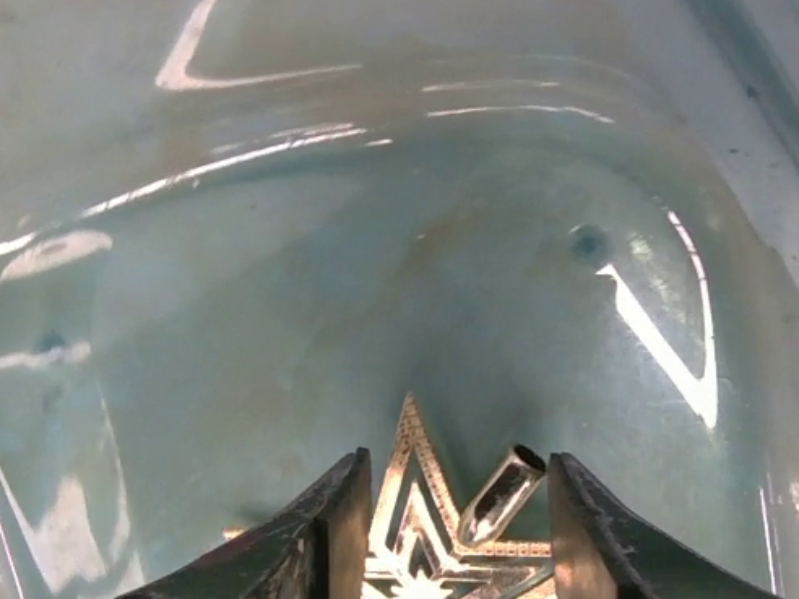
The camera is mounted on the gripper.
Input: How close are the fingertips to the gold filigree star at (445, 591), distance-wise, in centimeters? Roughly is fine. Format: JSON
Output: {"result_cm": 4}
